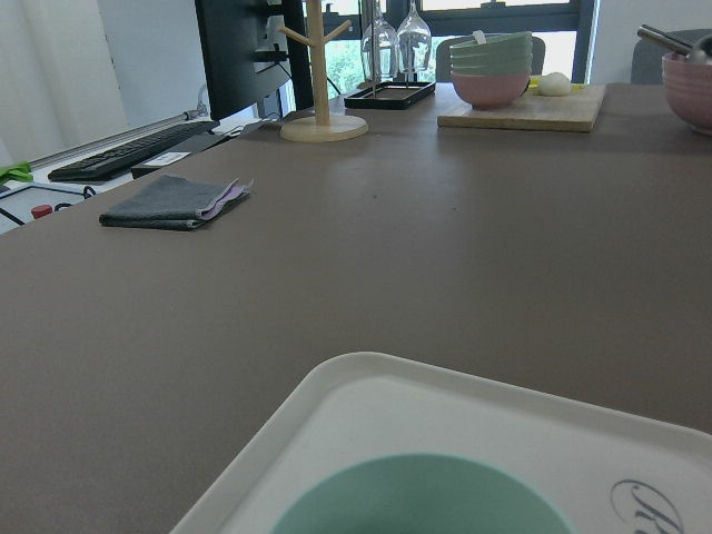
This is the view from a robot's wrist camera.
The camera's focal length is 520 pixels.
- pixel x=61, y=33 distance to camera: 2.064 m.
- pixel x=61, y=33 → pixel x=682, y=315 length: 2.425 m.
- pixel x=547, y=419 z-depth: 0.260 m.
- pixel x=591, y=387 to pixel x=681, y=343 straight line: 0.077 m.
